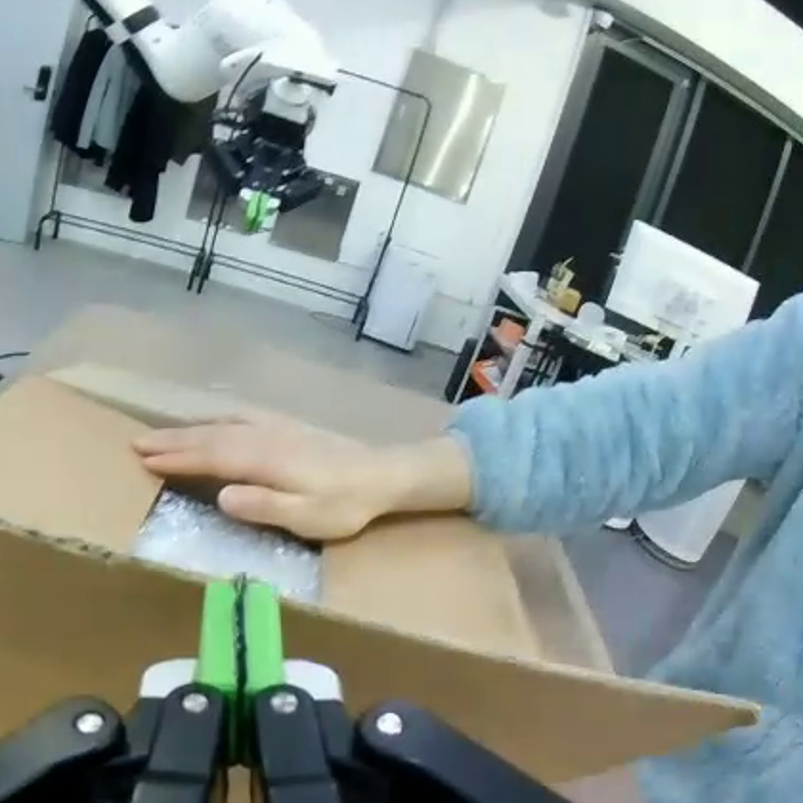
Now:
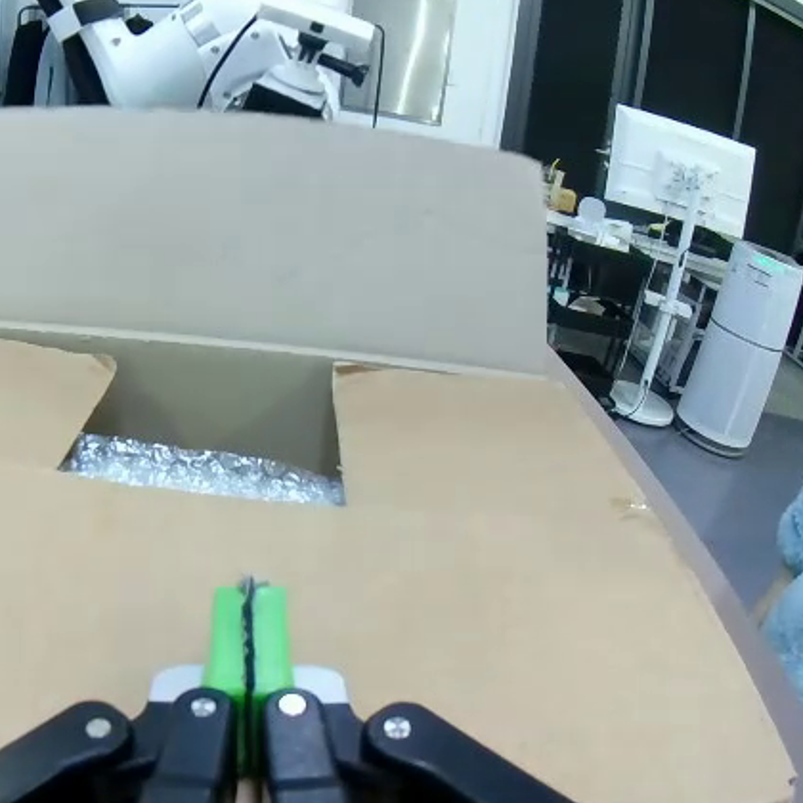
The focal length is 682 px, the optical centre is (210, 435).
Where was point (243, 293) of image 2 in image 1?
[281, 404]
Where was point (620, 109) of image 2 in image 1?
[637, 225]
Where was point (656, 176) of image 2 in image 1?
[659, 293]
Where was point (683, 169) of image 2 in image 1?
[685, 291]
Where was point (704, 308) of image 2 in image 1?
hidden
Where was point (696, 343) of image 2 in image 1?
hidden
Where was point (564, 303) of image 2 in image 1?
hidden
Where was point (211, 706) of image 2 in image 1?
on the gripper
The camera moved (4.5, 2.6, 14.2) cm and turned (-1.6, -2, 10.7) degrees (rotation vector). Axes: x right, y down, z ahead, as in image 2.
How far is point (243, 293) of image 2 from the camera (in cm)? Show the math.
In image 1: (281, 404)
Lens distortion: small
Corrected for the turn = (281, 404) rotated by (1.6, 2, -10.7) degrees = (296, 370)
Disparity in y = 370 - 293 = 77 px
Pixels from centre = 370 - 435 = -65 px
Depth = (focal length * move down - pixels from centre * move ahead) / disparity = (682 * 2.6 - (-65) * 14.2) / 77 = (1773.2 - (-923)) / 77 = 2696.2 / 77 = 35.0 cm
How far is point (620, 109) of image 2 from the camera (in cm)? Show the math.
In image 1: (637, 225)
Lens distortion: too large to triangulate
Depth: about 220.3 cm
